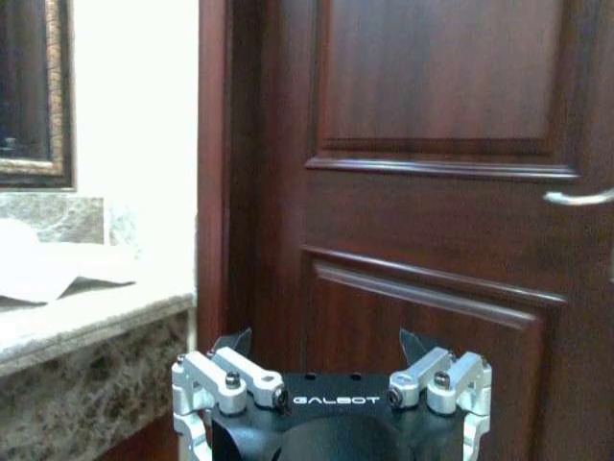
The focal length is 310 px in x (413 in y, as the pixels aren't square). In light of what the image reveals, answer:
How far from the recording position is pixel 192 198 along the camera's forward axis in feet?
2.064

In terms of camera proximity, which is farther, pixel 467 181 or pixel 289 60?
pixel 289 60

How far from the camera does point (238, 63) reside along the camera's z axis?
617 mm

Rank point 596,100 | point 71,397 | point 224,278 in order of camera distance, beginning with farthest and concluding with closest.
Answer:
point 224,278 > point 71,397 > point 596,100

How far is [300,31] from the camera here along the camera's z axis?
615 millimetres

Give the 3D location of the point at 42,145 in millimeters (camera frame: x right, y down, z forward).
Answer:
(-599, -148, 690)

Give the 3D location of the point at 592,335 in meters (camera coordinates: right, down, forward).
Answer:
(0.359, 0.097, 0.399)

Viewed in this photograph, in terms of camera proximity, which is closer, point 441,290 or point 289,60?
point 441,290

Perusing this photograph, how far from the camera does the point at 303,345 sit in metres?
0.639

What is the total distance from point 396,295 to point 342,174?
0.624ft

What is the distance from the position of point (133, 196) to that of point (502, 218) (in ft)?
2.471

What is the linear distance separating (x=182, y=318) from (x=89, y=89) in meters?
0.500

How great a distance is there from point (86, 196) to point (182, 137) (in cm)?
32.3

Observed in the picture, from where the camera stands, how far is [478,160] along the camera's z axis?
0.464m

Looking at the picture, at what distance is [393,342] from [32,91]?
0.850 meters

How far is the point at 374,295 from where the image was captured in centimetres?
55.6

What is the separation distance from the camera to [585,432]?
406 mm

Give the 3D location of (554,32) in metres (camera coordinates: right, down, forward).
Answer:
(0.321, -0.200, 0.412)

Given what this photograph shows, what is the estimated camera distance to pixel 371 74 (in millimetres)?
546

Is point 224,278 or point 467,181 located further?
point 224,278

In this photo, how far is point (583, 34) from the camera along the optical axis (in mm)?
397

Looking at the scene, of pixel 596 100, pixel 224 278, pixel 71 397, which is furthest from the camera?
pixel 224 278

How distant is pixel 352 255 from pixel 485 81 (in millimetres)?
292
